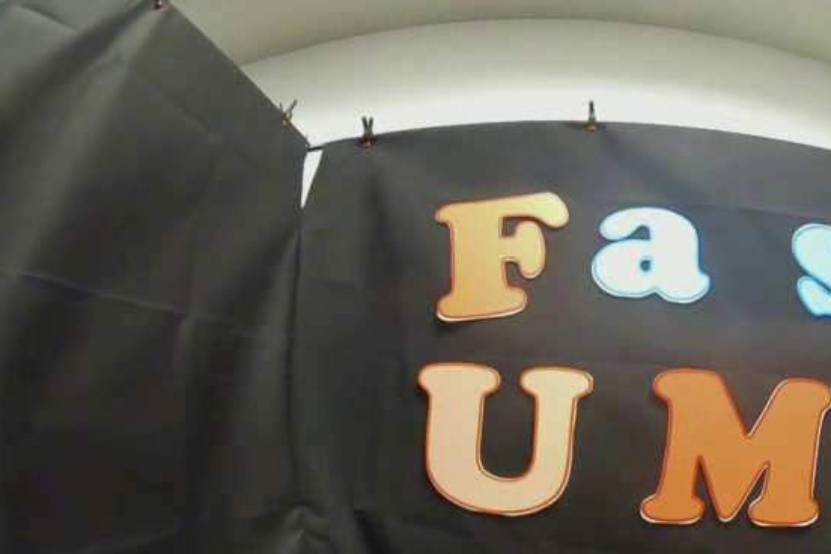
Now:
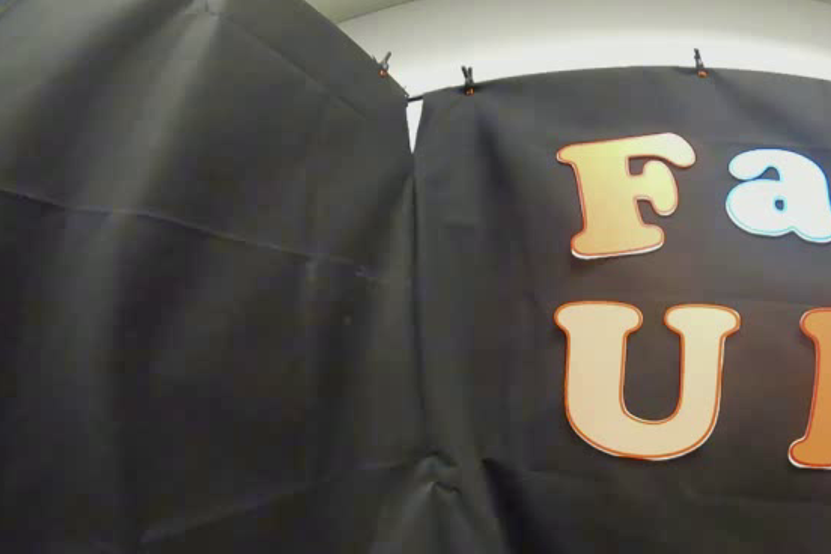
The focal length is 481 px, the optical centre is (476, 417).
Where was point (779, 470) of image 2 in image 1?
[633, 525]
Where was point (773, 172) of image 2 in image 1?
[644, 231]
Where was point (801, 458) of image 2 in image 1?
[654, 514]
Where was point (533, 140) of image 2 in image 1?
[417, 197]
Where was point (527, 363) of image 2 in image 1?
[394, 420]
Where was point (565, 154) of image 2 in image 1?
[443, 213]
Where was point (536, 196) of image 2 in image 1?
[414, 255]
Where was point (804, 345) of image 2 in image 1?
[657, 406]
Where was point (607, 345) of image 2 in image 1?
[465, 406]
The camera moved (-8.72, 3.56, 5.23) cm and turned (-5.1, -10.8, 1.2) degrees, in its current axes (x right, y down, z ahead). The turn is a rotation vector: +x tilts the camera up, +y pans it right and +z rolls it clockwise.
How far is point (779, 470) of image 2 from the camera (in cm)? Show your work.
In image 1: (633, 525)
Lens distortion: too large to triangulate
Estimated depth ≈ 70.3 cm
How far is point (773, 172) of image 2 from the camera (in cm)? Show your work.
In image 1: (644, 231)
Lens distortion: too large to triangulate
Estimated depth ≈ 66.2 cm
